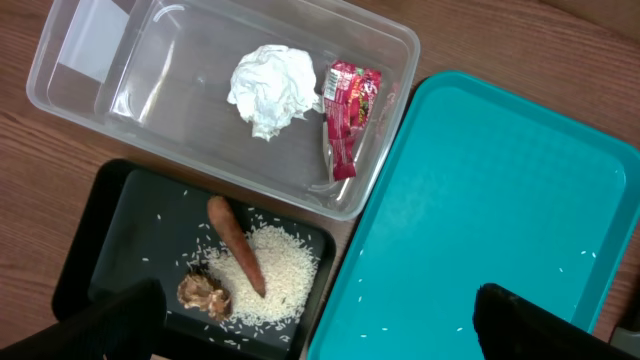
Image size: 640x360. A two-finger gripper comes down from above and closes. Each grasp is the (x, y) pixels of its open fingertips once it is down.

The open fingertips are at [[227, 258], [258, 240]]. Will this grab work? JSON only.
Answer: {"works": true}

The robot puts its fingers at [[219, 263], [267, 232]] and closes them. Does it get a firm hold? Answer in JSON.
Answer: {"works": true}

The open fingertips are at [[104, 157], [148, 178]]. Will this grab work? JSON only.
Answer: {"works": false, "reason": "off_balance"}

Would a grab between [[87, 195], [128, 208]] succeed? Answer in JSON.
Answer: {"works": true}

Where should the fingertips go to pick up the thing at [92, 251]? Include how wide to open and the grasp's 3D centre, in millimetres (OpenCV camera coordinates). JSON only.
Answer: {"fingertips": [[77, 216], [122, 232]], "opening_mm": 55, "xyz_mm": [-257, 50, 372]}

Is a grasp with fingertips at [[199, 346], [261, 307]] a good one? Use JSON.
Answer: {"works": false, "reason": "misses"}

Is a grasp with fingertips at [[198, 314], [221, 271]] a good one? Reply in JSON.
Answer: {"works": true}

